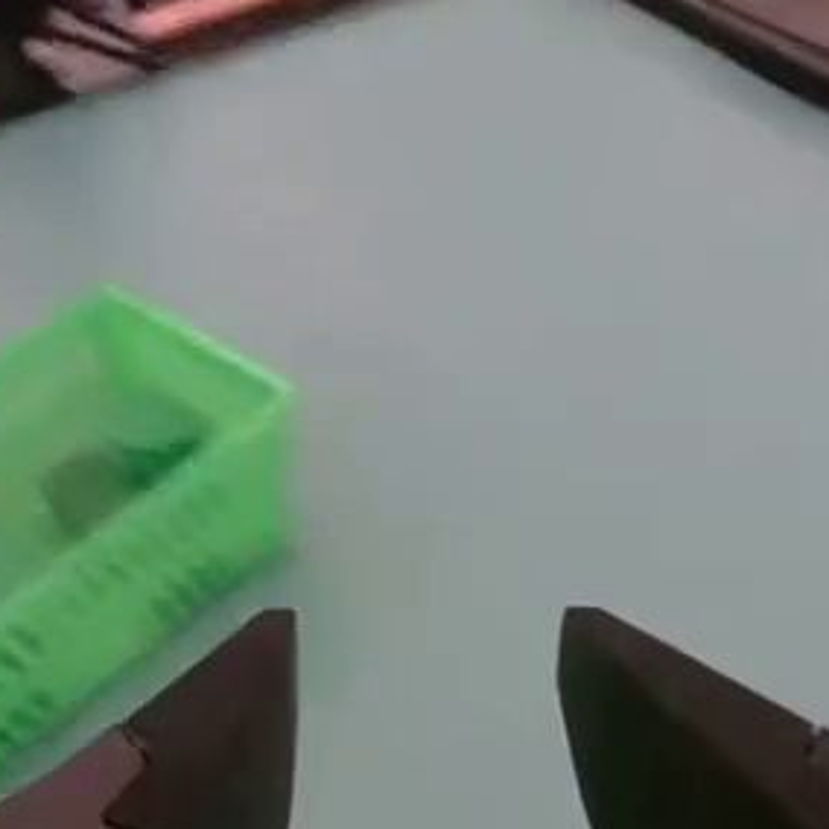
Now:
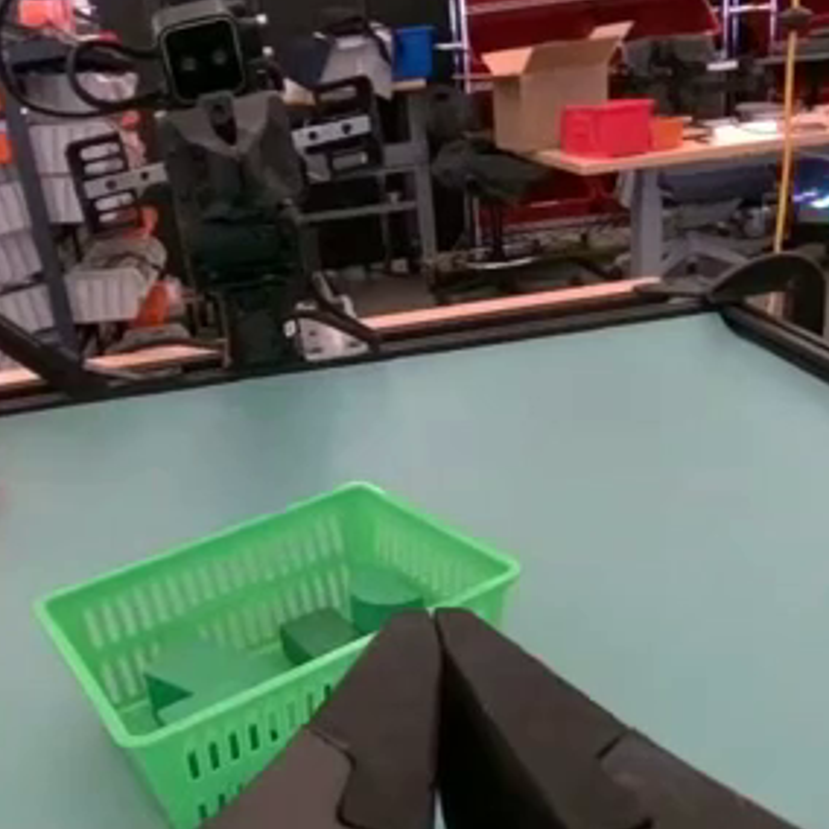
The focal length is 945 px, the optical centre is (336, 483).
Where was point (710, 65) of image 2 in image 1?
out of view
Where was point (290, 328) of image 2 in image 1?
[42, 52]
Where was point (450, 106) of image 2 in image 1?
out of view
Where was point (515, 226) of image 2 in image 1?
out of view
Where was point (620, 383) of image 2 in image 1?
[444, 68]
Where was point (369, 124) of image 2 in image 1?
out of view
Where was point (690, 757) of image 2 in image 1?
[533, 579]
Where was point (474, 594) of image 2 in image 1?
[244, 441]
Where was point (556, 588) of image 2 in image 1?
[375, 368]
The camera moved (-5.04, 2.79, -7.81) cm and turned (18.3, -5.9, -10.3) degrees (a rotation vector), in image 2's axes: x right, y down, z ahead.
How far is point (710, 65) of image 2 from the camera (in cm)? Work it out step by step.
Same point in image 1: out of view, so can't triangulate
Depth ≈ 273.7 cm
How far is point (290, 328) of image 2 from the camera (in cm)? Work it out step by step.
Same point in image 1: (42, 52)
Lens distortion: small
Corrected for the turn = (42, 52) rotated by (-18.3, 5.9, 10.3) degrees = (214, 353)
Disparity in x = 214 - 290 = -76 px
Pixels from centre = 214 - 336 = -122 px
Depth = (focal length × move right - pixels from centre × move ahead) / disparity = (945 × (-5.04) - (-122) × (-7.81)) / (-76) = (-4762.8 - 952.82) / (-76) = -5715.62 / (-76) = 75.2 cm
